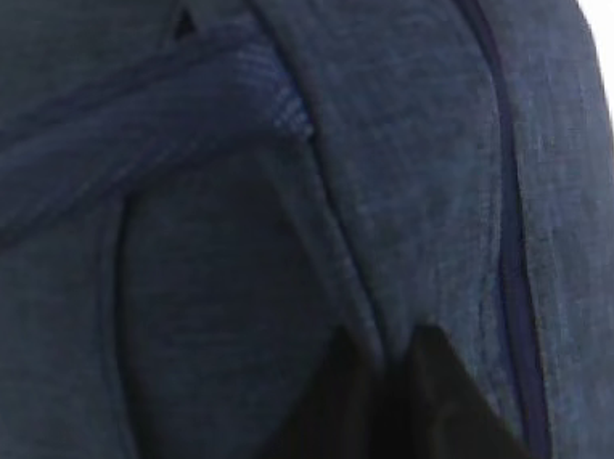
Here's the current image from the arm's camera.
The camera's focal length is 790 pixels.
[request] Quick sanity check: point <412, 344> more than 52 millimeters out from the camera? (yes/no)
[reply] yes
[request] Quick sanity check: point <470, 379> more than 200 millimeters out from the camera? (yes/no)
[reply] no
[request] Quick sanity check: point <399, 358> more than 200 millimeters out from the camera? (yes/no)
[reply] no
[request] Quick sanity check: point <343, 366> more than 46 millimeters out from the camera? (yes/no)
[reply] yes
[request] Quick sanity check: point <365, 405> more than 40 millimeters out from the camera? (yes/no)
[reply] yes
